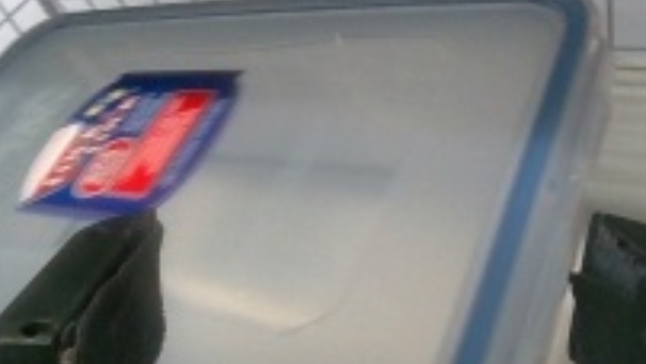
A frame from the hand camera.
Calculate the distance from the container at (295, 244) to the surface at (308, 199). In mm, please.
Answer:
That's roughly 12 millimetres.
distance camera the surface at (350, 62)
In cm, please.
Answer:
It's 17.3 centimetres away.
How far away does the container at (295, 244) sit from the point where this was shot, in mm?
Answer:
137 millimetres, roughly.
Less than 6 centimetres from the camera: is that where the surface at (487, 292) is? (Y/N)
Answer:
N
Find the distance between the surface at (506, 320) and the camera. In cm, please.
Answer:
It's 10.9 centimetres away.
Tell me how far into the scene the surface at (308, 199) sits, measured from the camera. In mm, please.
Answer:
145 millimetres from the camera.
